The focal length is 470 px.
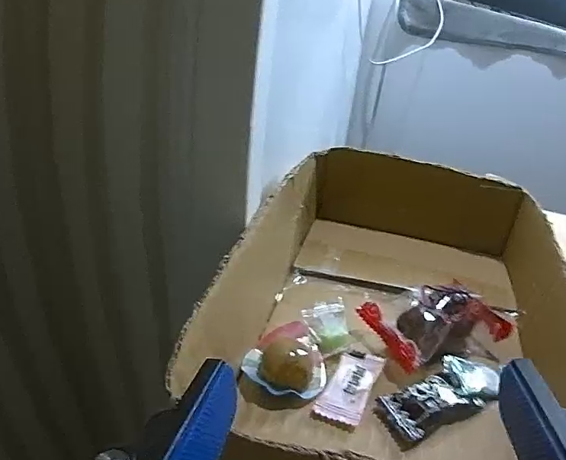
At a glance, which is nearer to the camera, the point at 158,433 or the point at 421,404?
the point at 158,433

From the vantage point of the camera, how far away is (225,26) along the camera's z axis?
0.625 feet

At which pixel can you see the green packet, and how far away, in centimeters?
(473,375), 21.9 centimeters

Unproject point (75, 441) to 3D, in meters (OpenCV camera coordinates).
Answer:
(-0.175, 0.165, 0.326)

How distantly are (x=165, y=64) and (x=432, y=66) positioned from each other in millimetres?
689

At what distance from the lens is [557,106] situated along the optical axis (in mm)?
742

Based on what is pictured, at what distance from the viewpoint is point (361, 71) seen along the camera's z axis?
798 millimetres

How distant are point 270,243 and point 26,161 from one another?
0.497 feet

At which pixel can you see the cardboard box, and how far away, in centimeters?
(538, 233), 28.0 centimeters

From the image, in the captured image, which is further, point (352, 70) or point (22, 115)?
point (352, 70)

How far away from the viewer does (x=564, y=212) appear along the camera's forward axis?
81.9 cm

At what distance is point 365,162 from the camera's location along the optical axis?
1.152 feet

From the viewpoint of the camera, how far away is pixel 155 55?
0.206m

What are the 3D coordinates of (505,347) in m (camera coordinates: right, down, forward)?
(0.133, 0.072, 0.256)

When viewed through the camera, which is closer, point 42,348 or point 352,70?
point 42,348

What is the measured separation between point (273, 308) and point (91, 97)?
160 mm

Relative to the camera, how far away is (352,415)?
0.204 meters

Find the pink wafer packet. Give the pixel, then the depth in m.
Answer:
(351, 385), 0.218 m

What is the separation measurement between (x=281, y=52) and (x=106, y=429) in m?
0.332

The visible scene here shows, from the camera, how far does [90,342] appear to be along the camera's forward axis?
31.8cm
